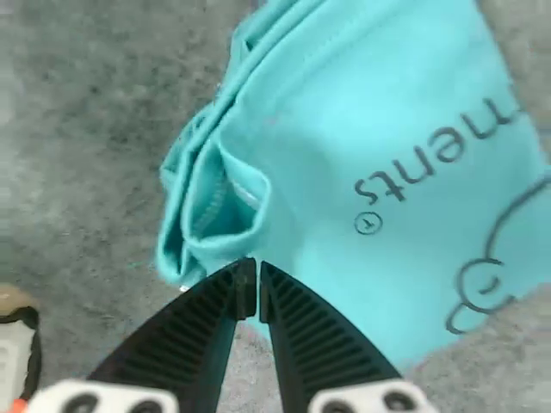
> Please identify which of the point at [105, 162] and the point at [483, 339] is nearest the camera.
point at [105, 162]
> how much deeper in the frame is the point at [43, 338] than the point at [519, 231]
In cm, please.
4.3
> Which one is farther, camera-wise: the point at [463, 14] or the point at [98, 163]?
point at [98, 163]
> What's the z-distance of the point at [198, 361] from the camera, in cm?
8.7
